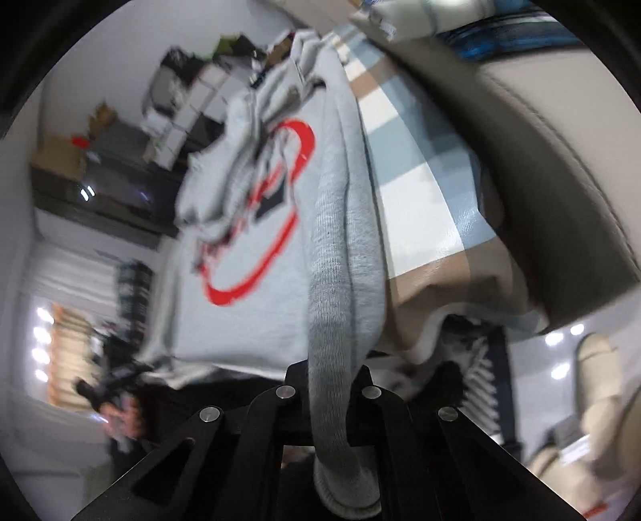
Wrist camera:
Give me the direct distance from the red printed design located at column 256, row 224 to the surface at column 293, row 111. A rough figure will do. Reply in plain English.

Straight-line distance, the red printed design located at column 256, row 224 to the surface at column 293, row 111: 172 mm.

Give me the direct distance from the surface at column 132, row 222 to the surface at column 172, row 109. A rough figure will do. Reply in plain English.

Straight-line distance, the surface at column 132, row 222 to the surface at column 172, row 109: 1312 mm.

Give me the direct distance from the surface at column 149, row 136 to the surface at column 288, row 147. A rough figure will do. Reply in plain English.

Straight-line distance, the surface at column 149, row 136 to the surface at column 288, row 147: 2147 mm.

